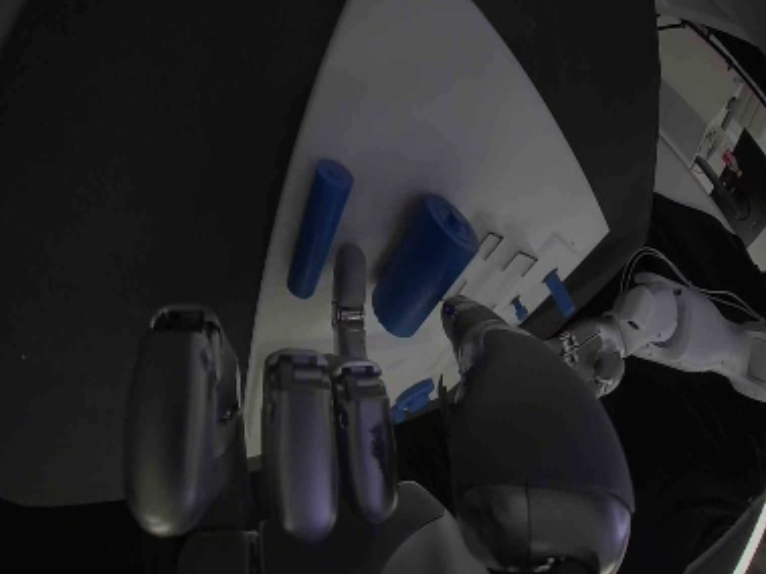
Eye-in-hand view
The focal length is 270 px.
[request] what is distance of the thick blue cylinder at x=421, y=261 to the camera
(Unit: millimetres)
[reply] 107 mm
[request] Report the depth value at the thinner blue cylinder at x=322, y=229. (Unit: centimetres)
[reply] 8.9 cm
